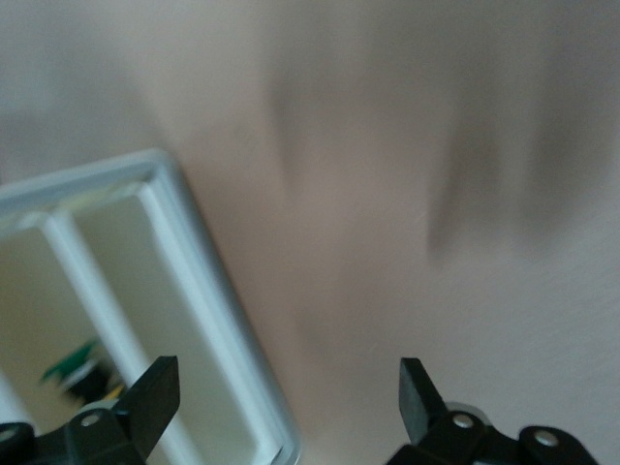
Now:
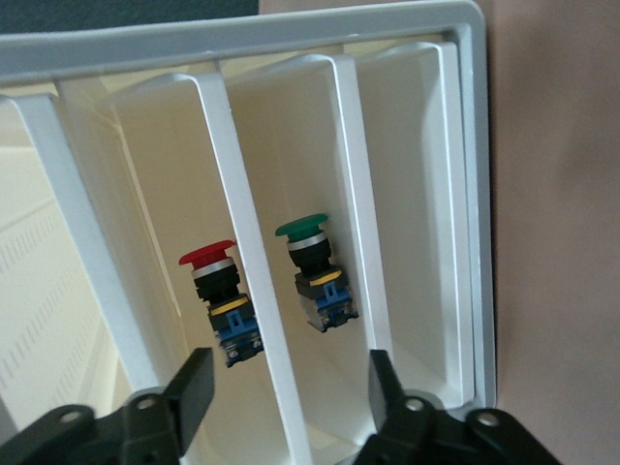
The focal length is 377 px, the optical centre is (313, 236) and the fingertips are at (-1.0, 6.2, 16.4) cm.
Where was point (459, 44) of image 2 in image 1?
[162, 178]
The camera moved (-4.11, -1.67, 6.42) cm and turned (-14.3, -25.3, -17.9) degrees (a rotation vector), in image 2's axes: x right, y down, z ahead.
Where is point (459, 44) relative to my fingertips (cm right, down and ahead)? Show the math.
Match in image 1: (162, 178)
Lens distortion: small
Without the rotation = (162, 178) rotated by (14.3, 25.3, 17.9) degrees = (370, 63)
Shift in x = 370 − 459 = -89 px
Pixels from centre = 370 − 313 = 57 px
Depth = (focal length × move right − pixels from centre × move ahead) ÷ shift = (377 × (-4.11) − 57 × 6.42) ÷ (-89) = (-1549.47 − 365.94) ÷ (-89) = -1915.41 ÷ (-89) = 21.5 cm
Right of the camera ≈ 8.5 cm
Down from the camera ≈ -11.1 cm
From the fingertips = (right, down, depth) − fingertips = (8.5, -11.1, 21.5) − (-1.0, 6.2, 16.4) = (9.5, -17.3, 5.1) cm
Between the fingers? no
